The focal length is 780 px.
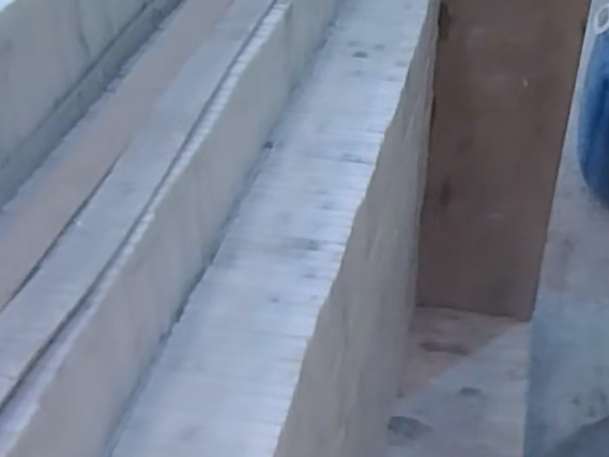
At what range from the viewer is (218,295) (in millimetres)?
610

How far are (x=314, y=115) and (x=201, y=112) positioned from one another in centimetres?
18.5

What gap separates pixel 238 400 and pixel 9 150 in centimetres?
23.3

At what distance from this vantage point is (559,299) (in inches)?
65.02

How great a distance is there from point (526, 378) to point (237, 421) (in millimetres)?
881

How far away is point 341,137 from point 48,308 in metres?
0.35

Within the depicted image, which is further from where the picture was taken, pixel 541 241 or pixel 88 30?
pixel 541 241

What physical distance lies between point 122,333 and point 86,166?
0.12m

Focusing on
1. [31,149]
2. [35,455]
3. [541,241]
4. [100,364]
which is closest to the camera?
[35,455]

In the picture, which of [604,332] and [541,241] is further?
[604,332]

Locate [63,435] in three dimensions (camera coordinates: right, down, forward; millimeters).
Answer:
(-134, 116, 466)

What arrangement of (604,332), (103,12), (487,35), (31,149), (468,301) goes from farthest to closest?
(604,332)
(468,301)
(487,35)
(103,12)
(31,149)

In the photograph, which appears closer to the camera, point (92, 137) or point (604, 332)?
point (92, 137)

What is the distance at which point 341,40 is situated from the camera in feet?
2.88

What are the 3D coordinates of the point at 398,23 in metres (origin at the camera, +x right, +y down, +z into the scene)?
(0.111, -0.242, 0.897)

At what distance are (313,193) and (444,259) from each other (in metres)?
0.71

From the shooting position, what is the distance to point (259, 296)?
1.990 feet

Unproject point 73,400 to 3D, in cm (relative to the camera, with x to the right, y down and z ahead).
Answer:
(-13.2, 9.8, 47.3)

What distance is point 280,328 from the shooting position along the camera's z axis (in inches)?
22.90

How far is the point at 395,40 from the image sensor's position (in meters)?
0.87

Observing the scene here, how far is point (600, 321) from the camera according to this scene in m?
1.59

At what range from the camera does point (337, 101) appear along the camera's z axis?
79.1cm

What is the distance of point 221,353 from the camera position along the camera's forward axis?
57.1 cm
